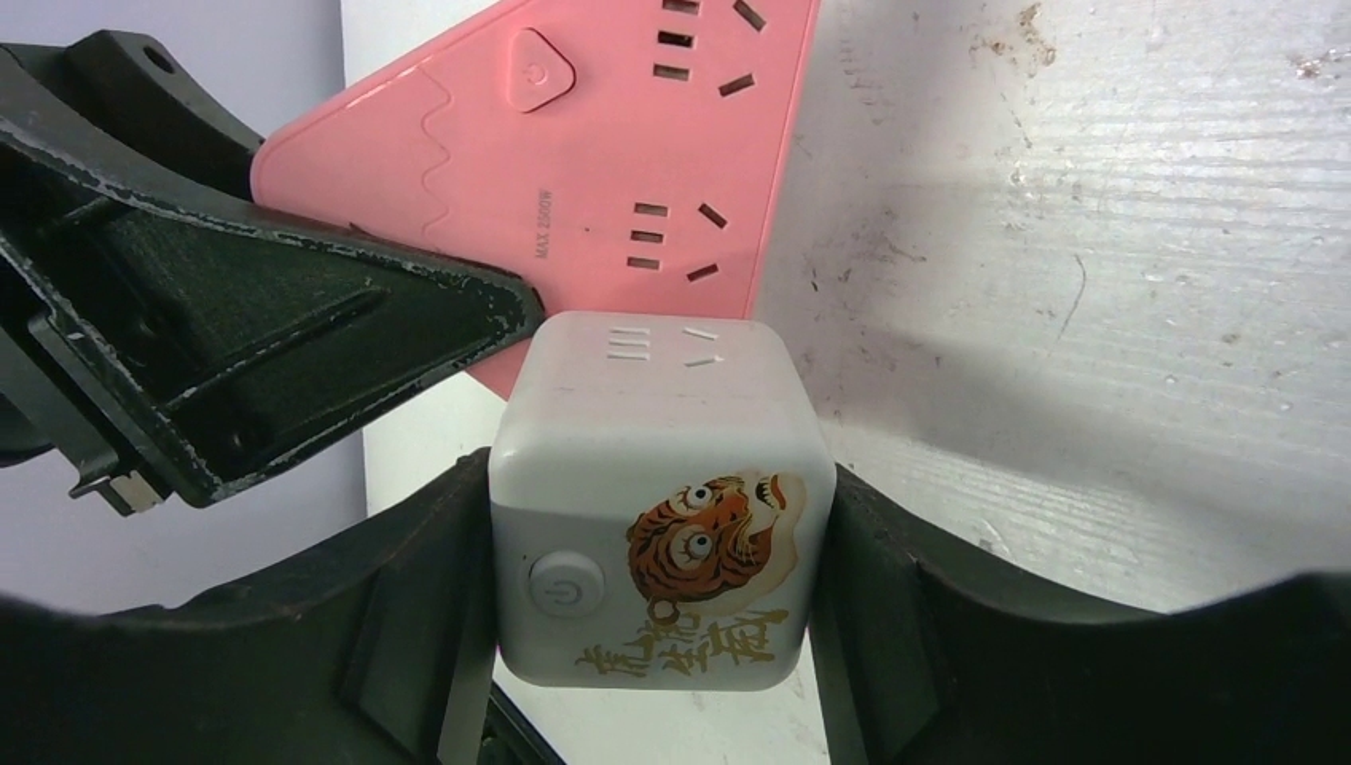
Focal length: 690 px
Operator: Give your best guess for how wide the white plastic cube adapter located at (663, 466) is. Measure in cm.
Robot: approximately 5.4 cm
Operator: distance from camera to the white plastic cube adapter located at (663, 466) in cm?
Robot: approximately 10.7 cm
